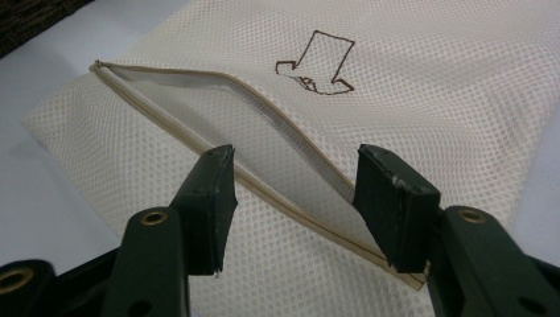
pixel <198, 167> observed depth (centimeters): 8.8
pixel <441, 122> distance to camera (centimeters): 18.3
camera range to pixel <85, 218> (centimeters): 17.6
range pixel <546, 86> to pixel <436, 267> (centimeters): 19.5
